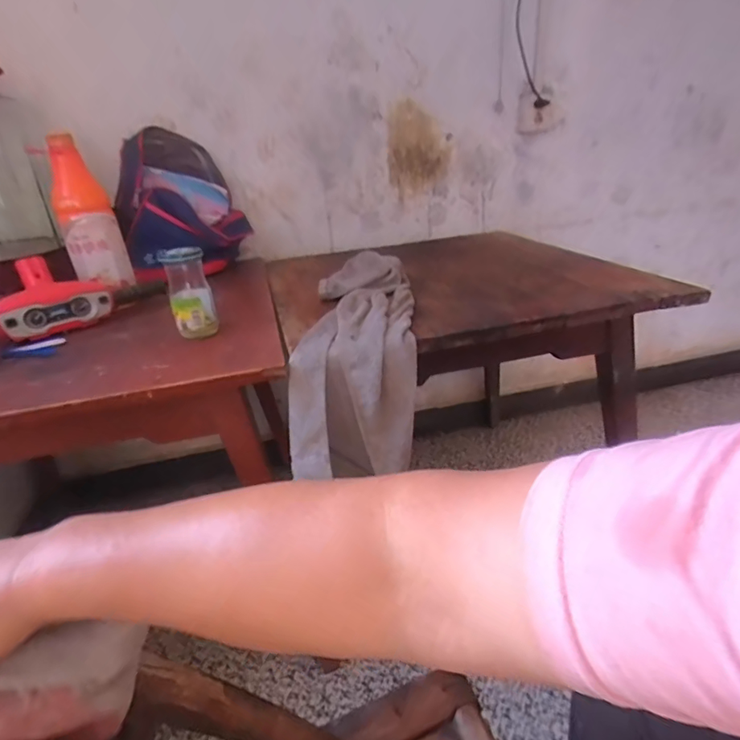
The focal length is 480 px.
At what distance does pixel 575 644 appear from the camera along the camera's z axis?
6.48 inches

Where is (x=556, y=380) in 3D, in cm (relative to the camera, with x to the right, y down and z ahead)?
(62.0, 3.3, 159.4)

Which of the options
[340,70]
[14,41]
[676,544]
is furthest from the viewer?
[340,70]

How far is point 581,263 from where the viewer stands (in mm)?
949

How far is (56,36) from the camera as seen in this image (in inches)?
37.96

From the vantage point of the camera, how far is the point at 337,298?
840mm

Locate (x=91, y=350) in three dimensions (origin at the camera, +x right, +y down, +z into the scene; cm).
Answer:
(-41.6, -2.9, 71.4)

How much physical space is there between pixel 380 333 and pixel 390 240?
737 mm

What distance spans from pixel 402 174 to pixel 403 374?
2.700ft

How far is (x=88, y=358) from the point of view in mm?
686

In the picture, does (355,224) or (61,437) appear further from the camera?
(355,224)

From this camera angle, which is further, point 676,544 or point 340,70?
point 340,70

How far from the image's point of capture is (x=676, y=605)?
0.147m

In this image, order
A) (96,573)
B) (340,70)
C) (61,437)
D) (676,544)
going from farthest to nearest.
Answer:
(340,70) → (61,437) → (96,573) → (676,544)

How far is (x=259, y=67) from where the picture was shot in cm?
112.7

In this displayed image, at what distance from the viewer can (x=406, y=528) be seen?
0.208 meters

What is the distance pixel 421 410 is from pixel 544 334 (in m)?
0.836

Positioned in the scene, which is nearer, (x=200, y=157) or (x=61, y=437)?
(x=61, y=437)

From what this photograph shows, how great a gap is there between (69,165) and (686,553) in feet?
3.164

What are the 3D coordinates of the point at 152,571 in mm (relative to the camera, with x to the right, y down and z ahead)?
(-106, 99, 234)

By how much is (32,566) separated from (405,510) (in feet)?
0.634

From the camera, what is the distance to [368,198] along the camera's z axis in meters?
1.284

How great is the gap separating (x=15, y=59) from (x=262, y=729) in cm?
124.2
